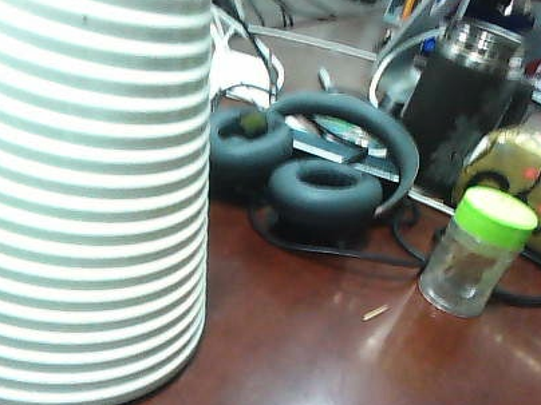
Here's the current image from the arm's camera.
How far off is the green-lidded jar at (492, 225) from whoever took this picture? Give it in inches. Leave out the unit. 15.7
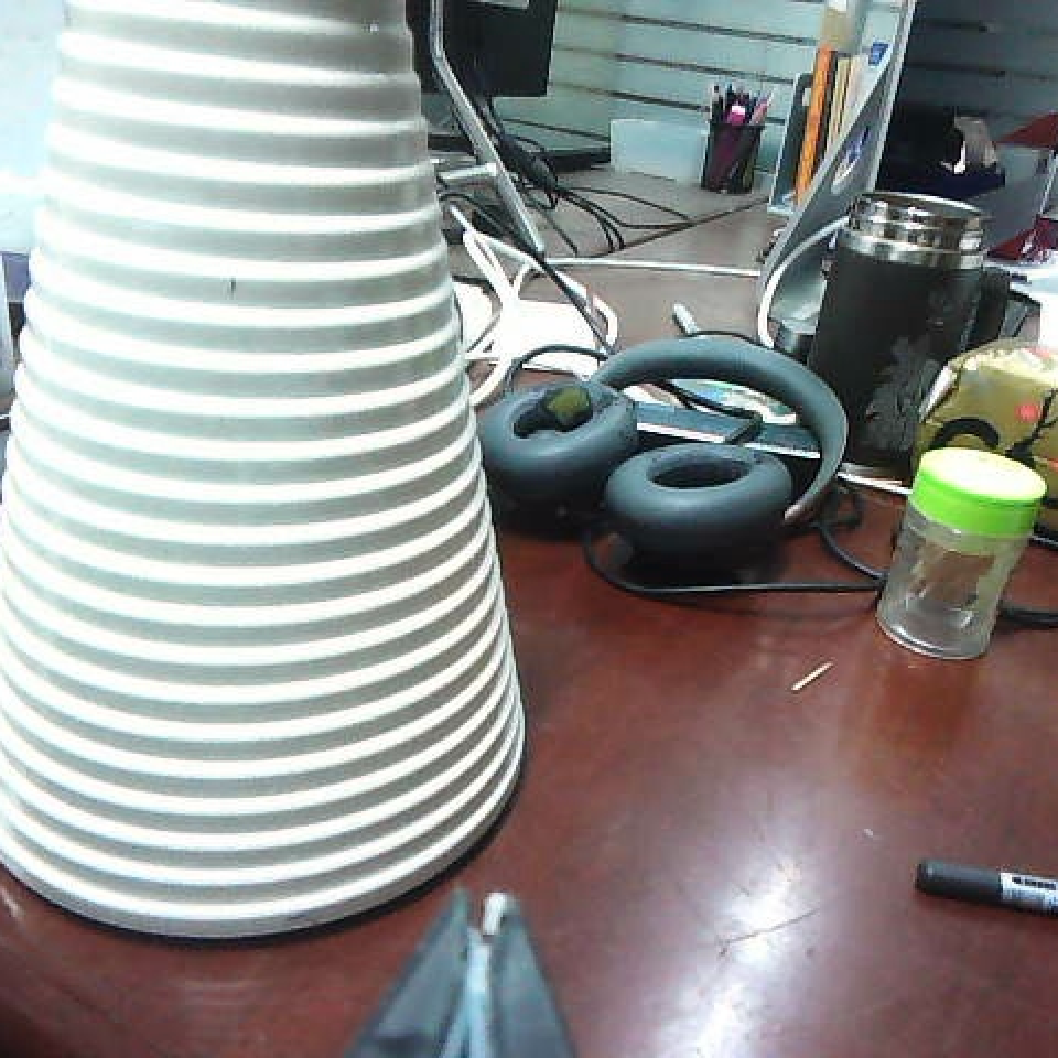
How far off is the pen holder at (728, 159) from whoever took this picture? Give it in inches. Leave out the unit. 61.3
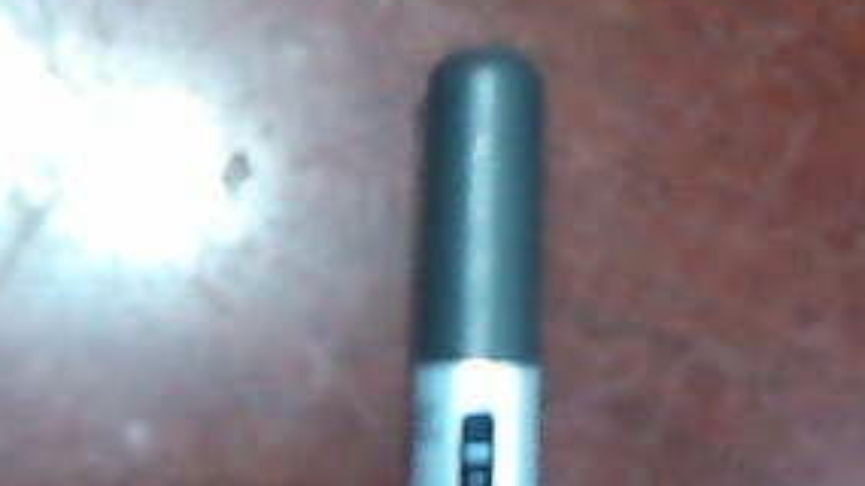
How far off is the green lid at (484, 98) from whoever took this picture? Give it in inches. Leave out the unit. 4.0
